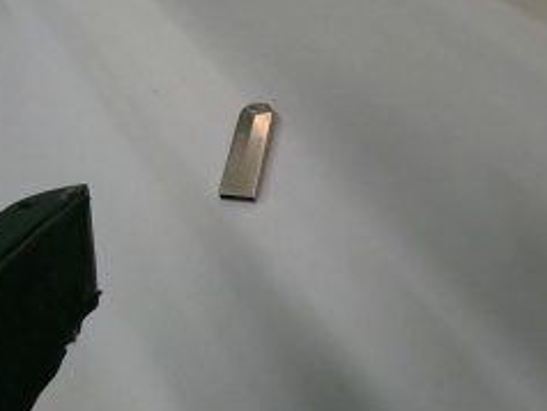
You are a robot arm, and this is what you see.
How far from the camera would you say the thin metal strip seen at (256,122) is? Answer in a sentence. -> The distance between the lens and the thin metal strip seen at (256,122) is 0.177 metres.
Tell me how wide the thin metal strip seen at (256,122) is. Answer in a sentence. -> From the image, the width of the thin metal strip seen at (256,122) is estimated at 0.013 metres.
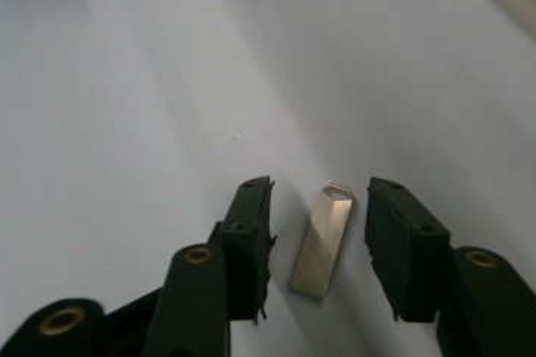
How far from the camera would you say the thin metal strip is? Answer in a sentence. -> The distance between the lens and the thin metal strip is 0.105 metres.
